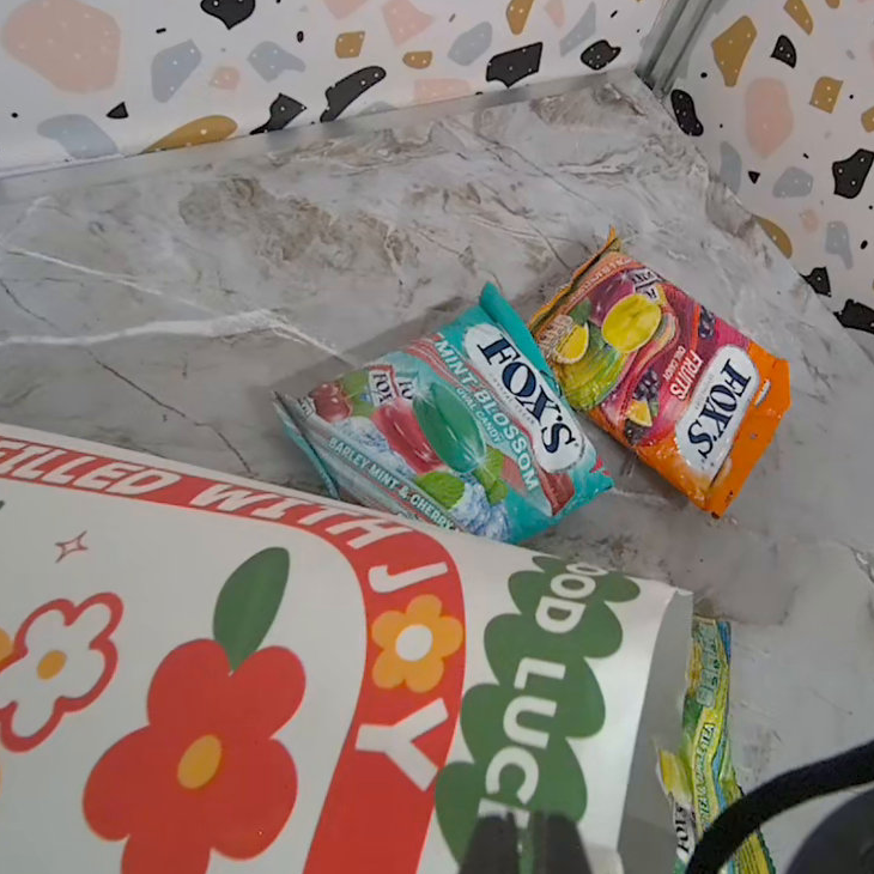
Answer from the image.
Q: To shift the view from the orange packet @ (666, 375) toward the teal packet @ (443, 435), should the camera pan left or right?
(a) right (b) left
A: b
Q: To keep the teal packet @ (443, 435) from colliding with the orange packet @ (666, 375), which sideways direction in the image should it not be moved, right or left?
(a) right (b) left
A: a
